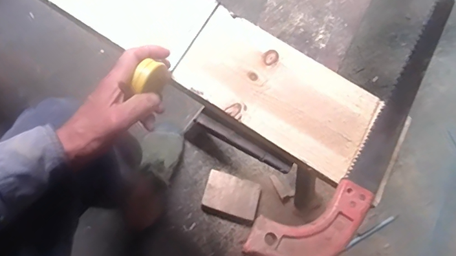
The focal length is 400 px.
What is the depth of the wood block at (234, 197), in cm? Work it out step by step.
Edges: (204, 189), (258, 206)
Actual size ≈ 12.8 cm
Apparent size = √((258 - 204)² + (206 - 189)²) = 57 px
Distance from the camera = focal length × actual size / apparent size = 400 × 12.8 / 57 = 89.8 cm
